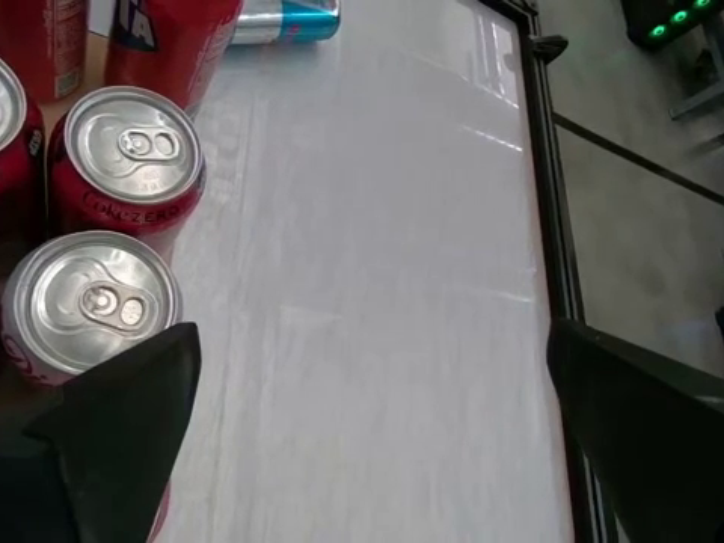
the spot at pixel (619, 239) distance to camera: 2455 millimetres
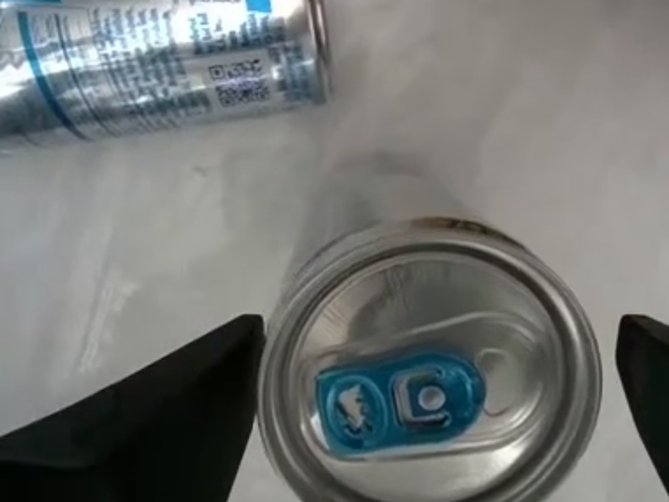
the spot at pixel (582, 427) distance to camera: 115 millimetres
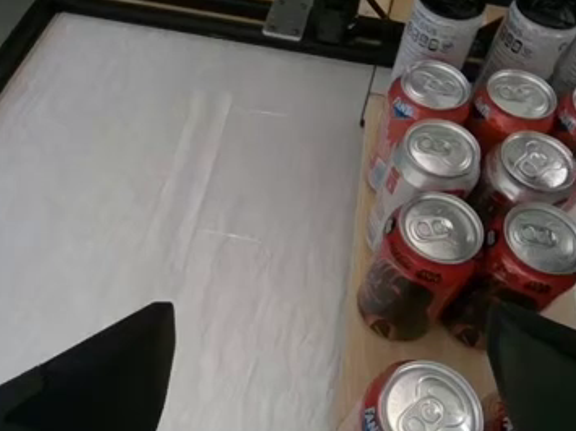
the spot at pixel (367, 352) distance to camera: 418 millimetres
